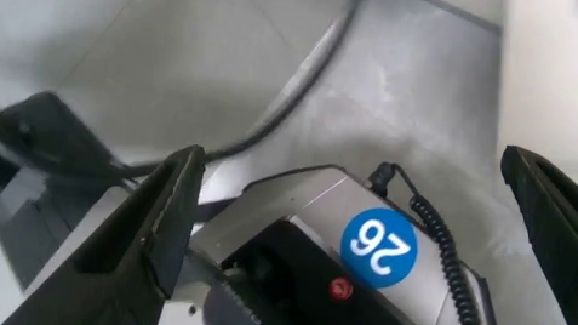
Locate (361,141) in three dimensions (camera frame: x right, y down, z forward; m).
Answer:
(0.149, -0.044, 0.805)

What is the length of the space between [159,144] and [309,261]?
44.0 cm

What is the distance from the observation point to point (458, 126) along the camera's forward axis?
2.406ft

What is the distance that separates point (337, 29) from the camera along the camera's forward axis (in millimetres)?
902

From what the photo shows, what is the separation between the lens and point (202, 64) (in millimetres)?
783

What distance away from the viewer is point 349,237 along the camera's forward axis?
560mm

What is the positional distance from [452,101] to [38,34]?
687mm

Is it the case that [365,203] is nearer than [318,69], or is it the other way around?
[365,203]

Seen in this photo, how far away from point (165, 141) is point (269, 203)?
1.081ft

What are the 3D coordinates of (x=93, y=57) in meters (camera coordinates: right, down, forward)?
(-0.300, -0.163, 0.648)

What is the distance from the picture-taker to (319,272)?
1.828 feet

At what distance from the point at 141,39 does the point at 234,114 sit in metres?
0.282

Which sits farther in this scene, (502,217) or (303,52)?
(303,52)

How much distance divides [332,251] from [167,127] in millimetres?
444

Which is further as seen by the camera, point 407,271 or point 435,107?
point 435,107

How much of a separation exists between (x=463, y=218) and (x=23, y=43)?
0.725m

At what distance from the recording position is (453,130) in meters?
0.736

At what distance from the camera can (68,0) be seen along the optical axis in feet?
1.895

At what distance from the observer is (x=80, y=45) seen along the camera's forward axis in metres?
0.625

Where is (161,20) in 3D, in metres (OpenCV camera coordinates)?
(-0.207, -0.234, 0.676)

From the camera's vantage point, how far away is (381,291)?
0.526 metres
